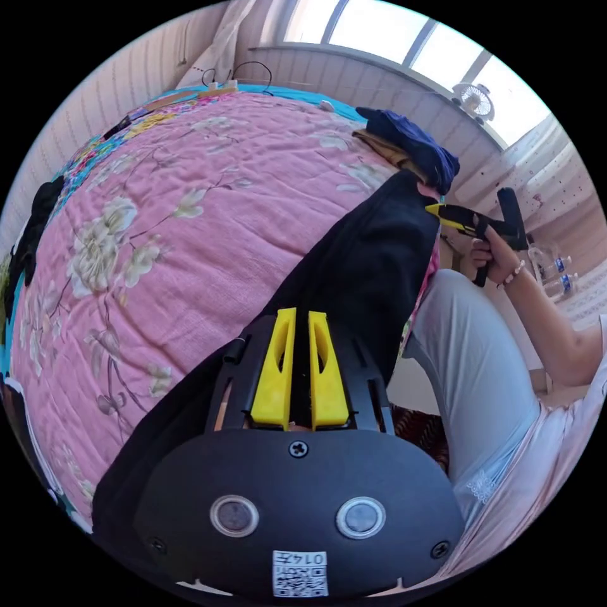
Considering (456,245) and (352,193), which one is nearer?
(352,193)

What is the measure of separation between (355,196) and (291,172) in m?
0.109

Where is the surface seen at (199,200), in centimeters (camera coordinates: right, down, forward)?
(-14.1, -14.6, 18.5)

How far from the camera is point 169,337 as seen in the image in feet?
0.473

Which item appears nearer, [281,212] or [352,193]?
[281,212]

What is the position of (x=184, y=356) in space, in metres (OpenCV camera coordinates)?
(-0.115, 0.045, 0.143)

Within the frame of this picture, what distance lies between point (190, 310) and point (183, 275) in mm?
40

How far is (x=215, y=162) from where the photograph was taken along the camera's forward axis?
0.705 ft

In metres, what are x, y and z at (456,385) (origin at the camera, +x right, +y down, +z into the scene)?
(0.248, 0.124, 0.214)

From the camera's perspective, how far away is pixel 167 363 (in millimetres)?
138

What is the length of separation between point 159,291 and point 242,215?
0.131m

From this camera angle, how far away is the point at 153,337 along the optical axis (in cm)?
14.1

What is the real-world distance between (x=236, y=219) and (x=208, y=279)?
0.081 m

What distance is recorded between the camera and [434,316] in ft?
0.884

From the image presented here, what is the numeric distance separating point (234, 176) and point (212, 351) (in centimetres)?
24.4

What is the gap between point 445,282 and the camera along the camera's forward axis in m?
0.276

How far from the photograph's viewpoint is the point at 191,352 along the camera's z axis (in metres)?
0.146

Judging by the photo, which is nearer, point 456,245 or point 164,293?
point 164,293

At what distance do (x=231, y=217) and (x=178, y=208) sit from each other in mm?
84

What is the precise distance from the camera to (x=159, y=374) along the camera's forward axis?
0.134 metres

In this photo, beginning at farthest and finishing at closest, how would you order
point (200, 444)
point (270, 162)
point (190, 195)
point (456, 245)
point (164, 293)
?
1. point (456, 245)
2. point (270, 162)
3. point (190, 195)
4. point (164, 293)
5. point (200, 444)

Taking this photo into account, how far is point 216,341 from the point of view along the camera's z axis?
15.4 cm

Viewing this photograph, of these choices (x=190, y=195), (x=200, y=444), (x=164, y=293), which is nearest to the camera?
(x=200, y=444)
